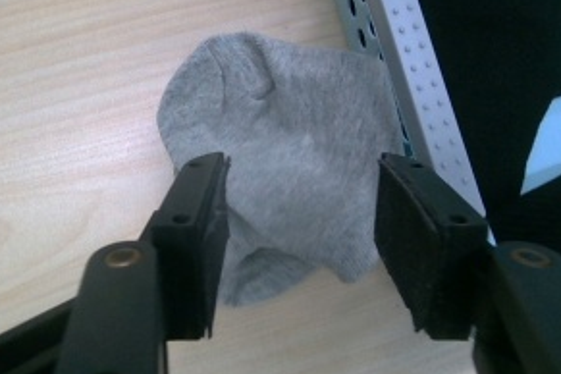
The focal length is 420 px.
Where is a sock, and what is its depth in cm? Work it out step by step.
Pixel: (297, 151)
Endpoints: (259, 35), (310, 272)
Size in the image = sqrt((310 - 259)^2 + (272 - 35)^2) = 242 px
Actual size: about 11.1 cm
Distance = focal length * actual size / size in the image = 420 * 11.1 / 242 = 19.3 cm
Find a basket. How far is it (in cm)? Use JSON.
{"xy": [407, 35], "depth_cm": 12.4}
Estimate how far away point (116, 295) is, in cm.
6.0
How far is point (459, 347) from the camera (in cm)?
20.5
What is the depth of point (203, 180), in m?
0.090
